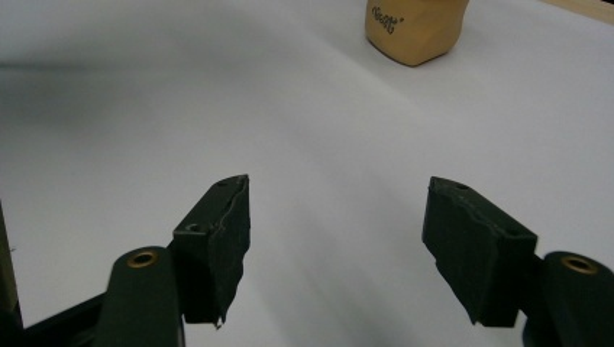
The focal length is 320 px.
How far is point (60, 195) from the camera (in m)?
0.214
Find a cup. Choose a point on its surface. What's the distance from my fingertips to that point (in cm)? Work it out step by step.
Where the fingertips would meet: pixel (331, 191), depth ≈ 11.2 cm
Cup: pixel (414, 25), depth ≈ 24.4 cm
Ahead = object depth - fingertip depth = 24.4 - 11.2 = 13.2 cm
Right of the fingertips ≈ 7.6 cm
Down from the fingertips ≈ -12.2 cm
Distance = √(ahead² + right² + down²) = √(13.2² + 7.6² + (-12.2)²) = 19.5 cm
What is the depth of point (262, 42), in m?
0.312
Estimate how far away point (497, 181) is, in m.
0.198
